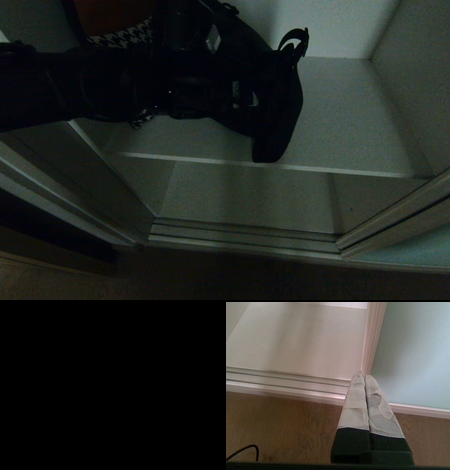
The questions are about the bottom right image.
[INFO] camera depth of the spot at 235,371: 758 mm
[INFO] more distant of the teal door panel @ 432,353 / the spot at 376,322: the teal door panel @ 432,353
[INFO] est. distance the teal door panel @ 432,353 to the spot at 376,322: 153 mm
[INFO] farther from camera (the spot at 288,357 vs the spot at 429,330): the spot at 288,357
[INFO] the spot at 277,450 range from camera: 655 mm
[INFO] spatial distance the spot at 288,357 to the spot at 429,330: 651 mm
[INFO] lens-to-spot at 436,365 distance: 351 mm
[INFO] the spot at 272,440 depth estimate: 673 mm
